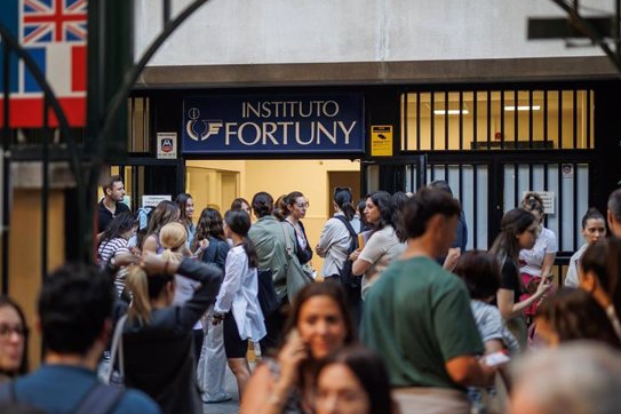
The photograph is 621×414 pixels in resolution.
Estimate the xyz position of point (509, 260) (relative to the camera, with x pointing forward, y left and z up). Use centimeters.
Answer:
(749, -136, -36)

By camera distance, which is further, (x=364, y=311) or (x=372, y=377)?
(x=364, y=311)

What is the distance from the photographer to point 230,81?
13.6m

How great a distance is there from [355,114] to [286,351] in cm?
1097

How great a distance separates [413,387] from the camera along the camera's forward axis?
444 centimetres

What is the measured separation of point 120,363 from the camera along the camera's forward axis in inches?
202

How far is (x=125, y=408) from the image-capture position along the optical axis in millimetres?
2968

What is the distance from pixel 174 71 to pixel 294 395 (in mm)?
10365

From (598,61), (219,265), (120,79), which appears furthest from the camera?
(598,61)

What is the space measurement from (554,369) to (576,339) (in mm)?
2287

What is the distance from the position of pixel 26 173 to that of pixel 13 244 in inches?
14.1

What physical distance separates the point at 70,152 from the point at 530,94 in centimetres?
1088

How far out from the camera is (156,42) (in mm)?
4061

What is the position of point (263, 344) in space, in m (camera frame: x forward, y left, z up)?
(10.13, 0.44, -1.28)

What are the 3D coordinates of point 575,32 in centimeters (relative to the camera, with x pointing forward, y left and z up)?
(411, -100, 66)

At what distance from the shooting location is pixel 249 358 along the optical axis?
12641 millimetres

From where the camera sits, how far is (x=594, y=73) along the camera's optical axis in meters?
12.9

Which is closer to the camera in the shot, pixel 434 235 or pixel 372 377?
pixel 372 377

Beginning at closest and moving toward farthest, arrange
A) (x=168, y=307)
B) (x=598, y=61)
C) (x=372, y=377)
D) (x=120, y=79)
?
(x=372, y=377) < (x=120, y=79) < (x=168, y=307) < (x=598, y=61)

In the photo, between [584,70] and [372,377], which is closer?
[372,377]

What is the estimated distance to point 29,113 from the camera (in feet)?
14.8

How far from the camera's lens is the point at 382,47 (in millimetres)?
13096

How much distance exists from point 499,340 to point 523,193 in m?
8.76
